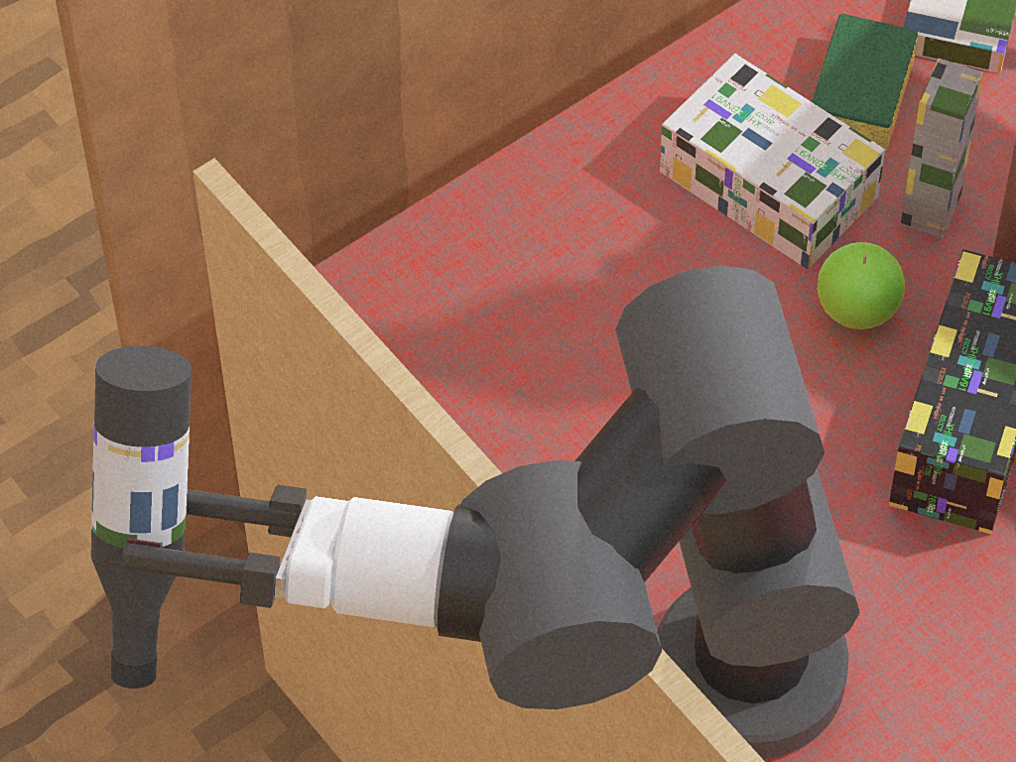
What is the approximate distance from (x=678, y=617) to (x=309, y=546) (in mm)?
456

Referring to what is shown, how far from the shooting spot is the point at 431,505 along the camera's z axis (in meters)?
2.469

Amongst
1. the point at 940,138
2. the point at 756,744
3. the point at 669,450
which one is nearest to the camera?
the point at 669,450

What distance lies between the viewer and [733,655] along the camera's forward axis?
2325mm

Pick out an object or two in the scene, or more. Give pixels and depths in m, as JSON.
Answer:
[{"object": "box", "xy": [964, 403], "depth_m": 2.514}]

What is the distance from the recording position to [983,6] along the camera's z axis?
280.0 centimetres

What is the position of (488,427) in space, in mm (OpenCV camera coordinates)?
(-15, 36, 2609)

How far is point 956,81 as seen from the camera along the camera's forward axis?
8.480 ft

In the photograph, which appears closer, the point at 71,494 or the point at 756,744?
the point at 756,744

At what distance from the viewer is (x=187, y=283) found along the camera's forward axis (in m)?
2.925

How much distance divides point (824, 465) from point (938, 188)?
24.9cm

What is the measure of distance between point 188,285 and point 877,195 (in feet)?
2.043

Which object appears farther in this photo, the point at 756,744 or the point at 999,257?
the point at 999,257

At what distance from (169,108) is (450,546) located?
75.8 centimetres

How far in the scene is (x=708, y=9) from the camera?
10.446 feet

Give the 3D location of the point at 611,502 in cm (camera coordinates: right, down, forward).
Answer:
(6.5, 7.6, 208.6)

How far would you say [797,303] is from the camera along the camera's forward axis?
8.764 feet

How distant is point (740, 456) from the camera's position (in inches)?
82.74
